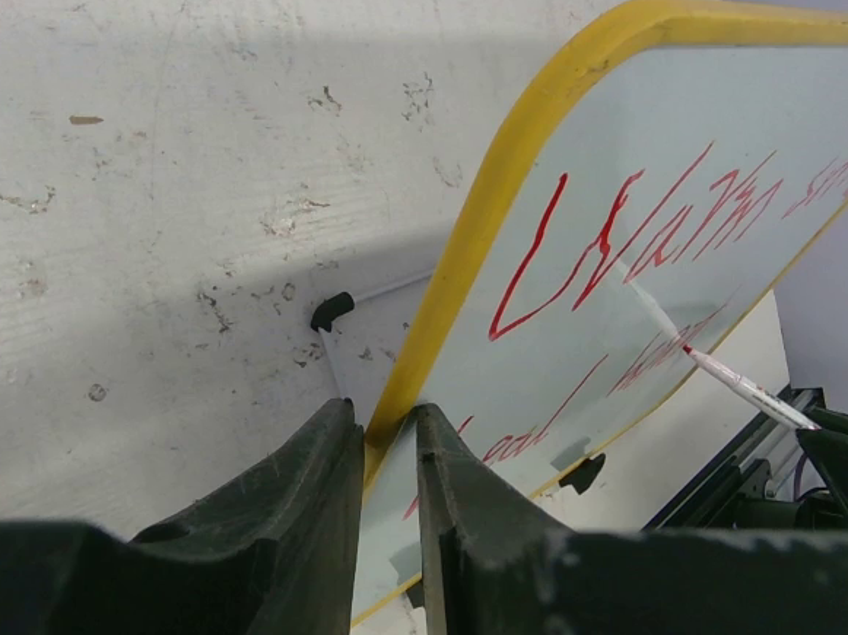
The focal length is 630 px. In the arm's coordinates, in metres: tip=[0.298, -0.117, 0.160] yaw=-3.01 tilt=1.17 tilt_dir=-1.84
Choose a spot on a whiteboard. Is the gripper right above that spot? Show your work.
Whiteboard: at (686, 145)
Where the gripper would land: (384, 414)
Gap right in the image: about 0.037 m
Gap up in the image: about 0.059 m
Image right, in the arm's axes = (cos(yaw), sin(yaw)) = (cos(-3.01), sin(-3.01)) = (-0.991, -0.131)
Image up, in the arm's axes = (-sin(yaw), cos(yaw)) = (0.131, -0.991)
Move = gap right * image right + gap up * image up = 0.037 * (-0.991, -0.131) + 0.059 * (0.131, -0.991) = (-0.029, -0.063) m
Goal = tip + move = (0.298, -0.117) + (-0.029, -0.063) = (0.269, -0.180) m
Length of the move = sqrt((-0.029)^2 + (-0.063)^2) = 0.069 m
Lined up (within 0.02 m)? 0.069 >= 0.02, so no
